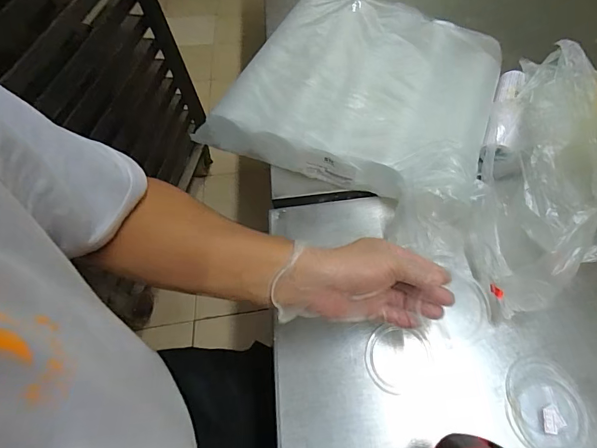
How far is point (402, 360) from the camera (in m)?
0.411
